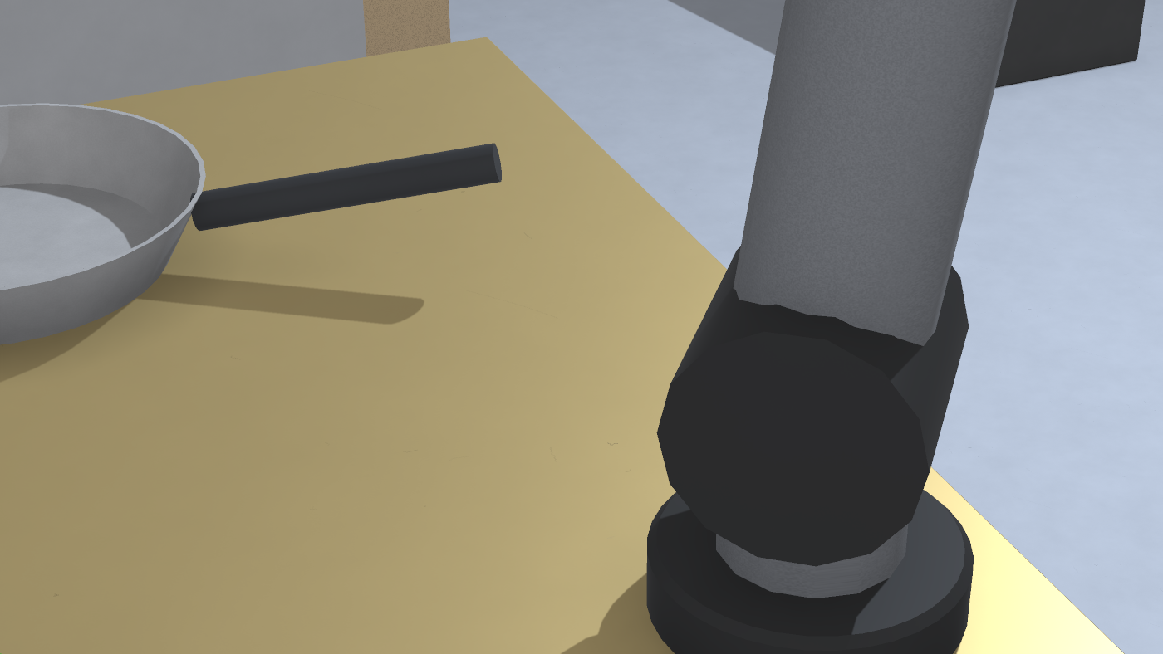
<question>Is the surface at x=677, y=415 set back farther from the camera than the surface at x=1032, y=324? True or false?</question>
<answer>False</answer>
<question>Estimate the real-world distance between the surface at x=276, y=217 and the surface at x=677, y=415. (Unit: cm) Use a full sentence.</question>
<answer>The vector from the surface at x=276, y=217 to the surface at x=677, y=415 has a length of 41.5 cm.</answer>
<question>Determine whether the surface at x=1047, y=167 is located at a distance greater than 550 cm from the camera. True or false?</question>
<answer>False</answer>
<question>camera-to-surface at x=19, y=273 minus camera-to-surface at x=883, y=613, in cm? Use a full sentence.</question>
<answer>The surface at x=19, y=273 is more remote from the camera than the surface at x=883, y=613 by 32.0 cm.</answer>
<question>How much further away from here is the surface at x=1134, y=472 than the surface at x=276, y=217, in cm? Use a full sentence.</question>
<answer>Along the optical axis, the surface at x=1134, y=472 is offset behind the surface at x=276, y=217 by 108.4 cm.</answer>
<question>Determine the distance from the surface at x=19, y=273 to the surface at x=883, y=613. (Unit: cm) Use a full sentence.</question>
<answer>The 3D distance between the surface at x=19, y=273 and the surface at x=883, y=613 comes to 55.9 cm.</answer>
